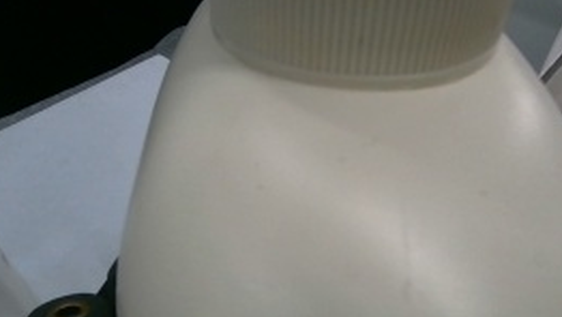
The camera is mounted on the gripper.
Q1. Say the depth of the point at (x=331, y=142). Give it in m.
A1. 0.063

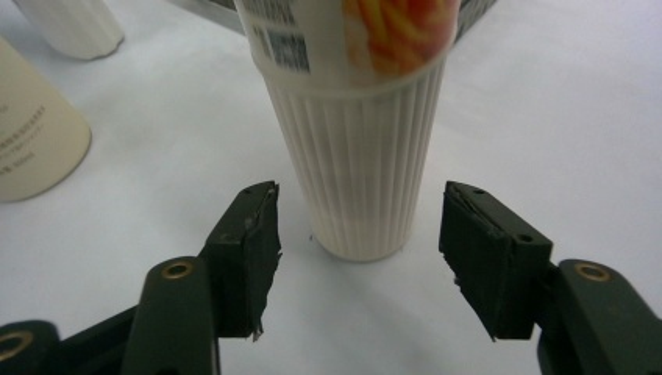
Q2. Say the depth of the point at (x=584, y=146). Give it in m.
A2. 0.193

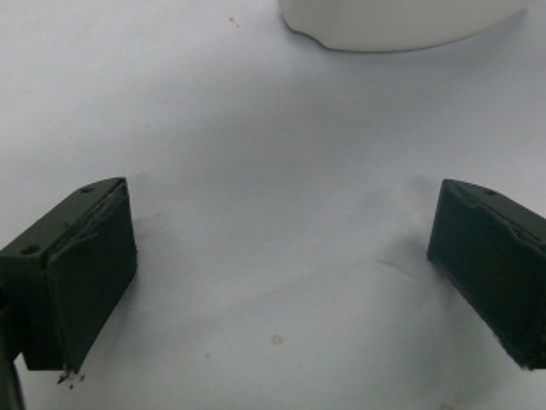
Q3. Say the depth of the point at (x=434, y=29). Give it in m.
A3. 0.142

